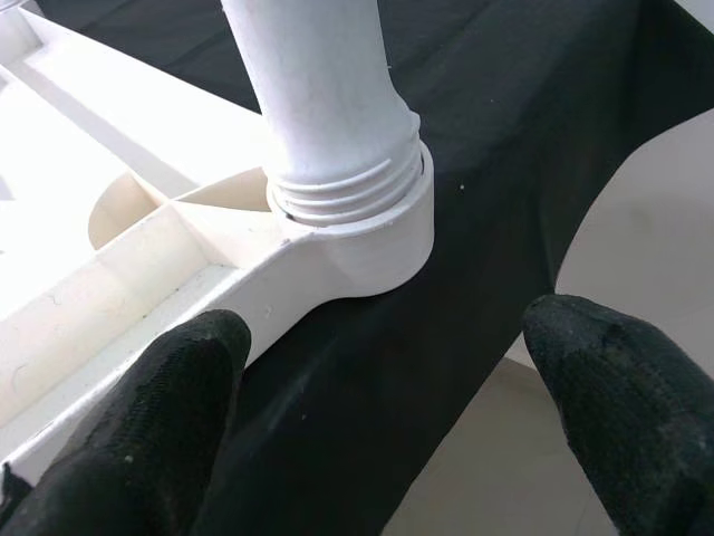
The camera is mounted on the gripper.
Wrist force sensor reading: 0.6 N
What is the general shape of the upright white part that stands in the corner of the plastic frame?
Roughly cylindrical

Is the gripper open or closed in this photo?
The gripper is open.

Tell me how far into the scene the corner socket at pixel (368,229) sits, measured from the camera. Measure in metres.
0.151 metres

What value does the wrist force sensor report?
0.6 N

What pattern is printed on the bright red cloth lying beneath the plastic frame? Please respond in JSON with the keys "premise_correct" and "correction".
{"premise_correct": false, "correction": "The cloth beneath the plastic frame is black, not bright red, and no printed pattern is visible on it."}

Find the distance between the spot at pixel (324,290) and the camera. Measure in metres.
0.171 metres

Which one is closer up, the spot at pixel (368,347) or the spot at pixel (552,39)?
the spot at pixel (368,347)

